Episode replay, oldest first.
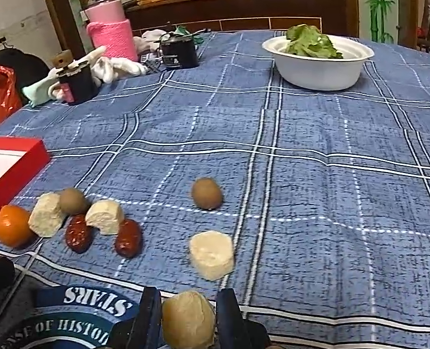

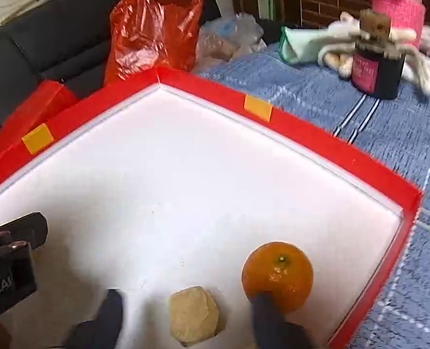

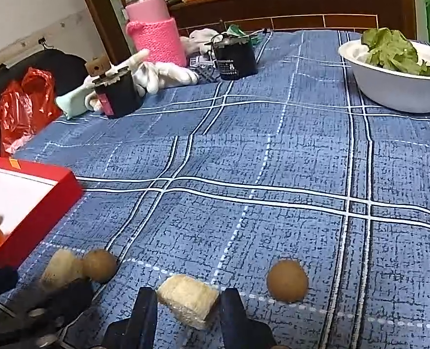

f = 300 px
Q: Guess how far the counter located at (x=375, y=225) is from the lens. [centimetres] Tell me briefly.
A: Approximately 17.2 cm.
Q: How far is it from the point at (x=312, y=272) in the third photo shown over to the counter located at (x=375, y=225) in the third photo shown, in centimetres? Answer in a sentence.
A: I'd say 5.5 cm.
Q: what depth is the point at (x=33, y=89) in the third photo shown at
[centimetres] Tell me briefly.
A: 80.2 cm or so.
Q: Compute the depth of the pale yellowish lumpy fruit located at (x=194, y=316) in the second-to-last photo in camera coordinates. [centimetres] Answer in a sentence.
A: It's roughly 12.2 cm from the lens.
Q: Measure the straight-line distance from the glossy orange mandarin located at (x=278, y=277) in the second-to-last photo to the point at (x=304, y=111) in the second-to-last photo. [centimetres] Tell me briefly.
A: 18.1 cm
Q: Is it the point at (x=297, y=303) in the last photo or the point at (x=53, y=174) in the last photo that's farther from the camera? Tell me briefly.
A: Probably the point at (x=53, y=174) in the last photo.
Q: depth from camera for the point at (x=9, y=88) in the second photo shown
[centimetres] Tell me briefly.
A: Roughly 76.9 cm.
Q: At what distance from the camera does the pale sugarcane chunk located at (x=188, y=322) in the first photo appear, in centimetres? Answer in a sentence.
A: It's 11.0 cm away.
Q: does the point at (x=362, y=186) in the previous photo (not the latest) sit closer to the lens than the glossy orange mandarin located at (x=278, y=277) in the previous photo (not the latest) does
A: No
